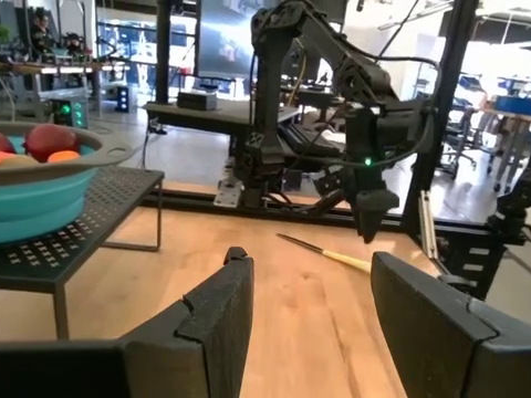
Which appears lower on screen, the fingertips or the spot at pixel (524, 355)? The spot at pixel (524, 355)
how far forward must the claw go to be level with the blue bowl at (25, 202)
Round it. Approx. 17 cm
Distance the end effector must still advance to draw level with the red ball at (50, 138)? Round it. Approx. 27 cm
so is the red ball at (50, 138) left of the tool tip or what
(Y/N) Y
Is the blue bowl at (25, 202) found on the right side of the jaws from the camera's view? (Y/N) N
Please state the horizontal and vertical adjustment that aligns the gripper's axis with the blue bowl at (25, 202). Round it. 21 cm left / 4 cm down
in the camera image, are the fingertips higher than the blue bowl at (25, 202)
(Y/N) N
